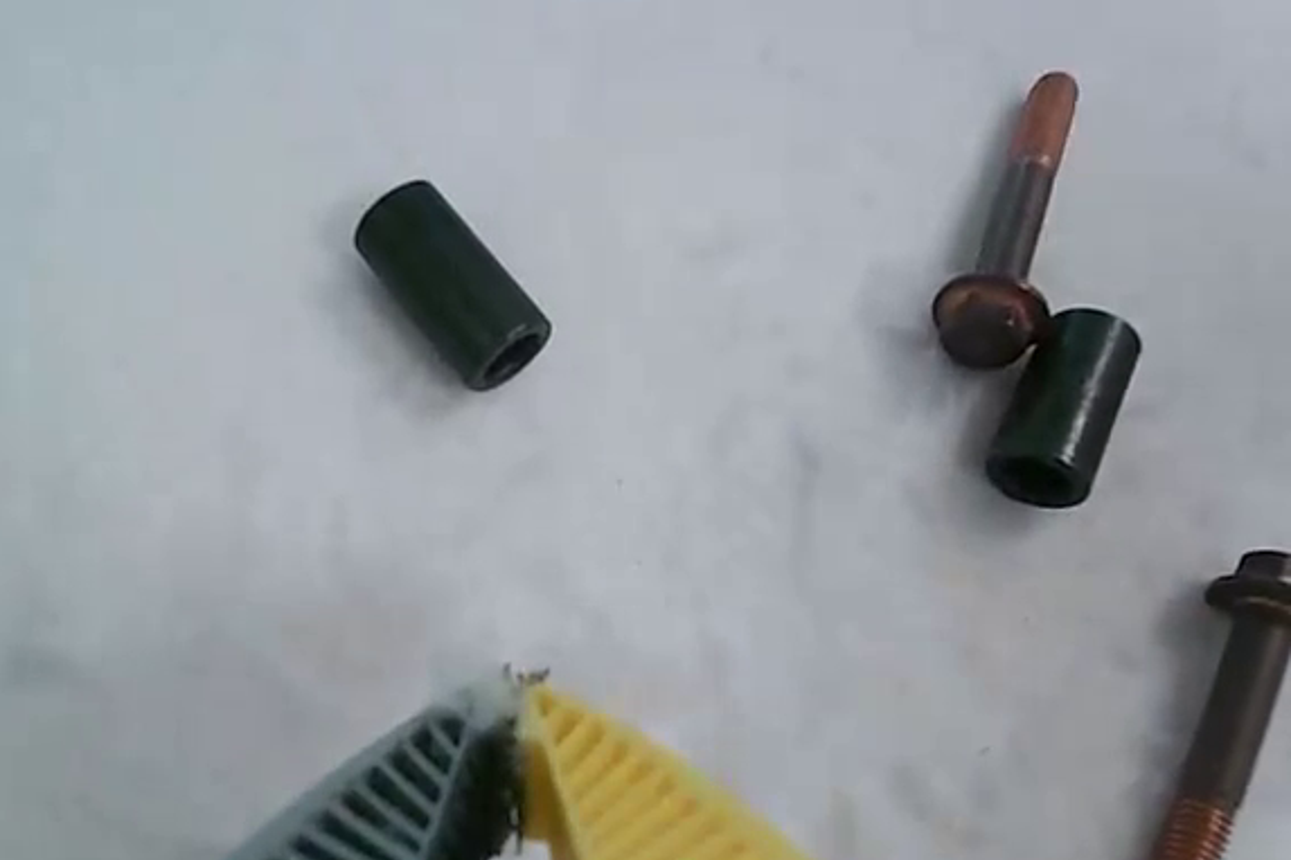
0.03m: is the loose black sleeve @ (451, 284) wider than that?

no

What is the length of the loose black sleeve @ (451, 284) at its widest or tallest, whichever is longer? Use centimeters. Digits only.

3.9

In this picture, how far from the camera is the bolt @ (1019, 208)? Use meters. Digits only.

0.204

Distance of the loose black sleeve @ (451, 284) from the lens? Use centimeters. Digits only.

17.5

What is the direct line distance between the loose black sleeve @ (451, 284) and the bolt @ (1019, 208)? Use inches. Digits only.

4.6

